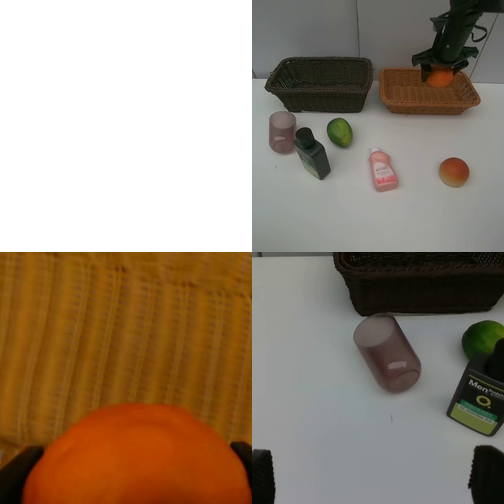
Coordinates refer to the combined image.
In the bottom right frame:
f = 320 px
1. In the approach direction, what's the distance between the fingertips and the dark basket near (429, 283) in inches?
approximately 15.2in
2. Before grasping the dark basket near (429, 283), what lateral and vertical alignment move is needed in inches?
3.8in to the right / 0.9in up
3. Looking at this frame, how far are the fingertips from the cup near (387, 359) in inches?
approximately 11.3in
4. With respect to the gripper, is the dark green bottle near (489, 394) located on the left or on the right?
right
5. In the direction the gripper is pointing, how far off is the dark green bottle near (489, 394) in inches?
approximately 8.1in
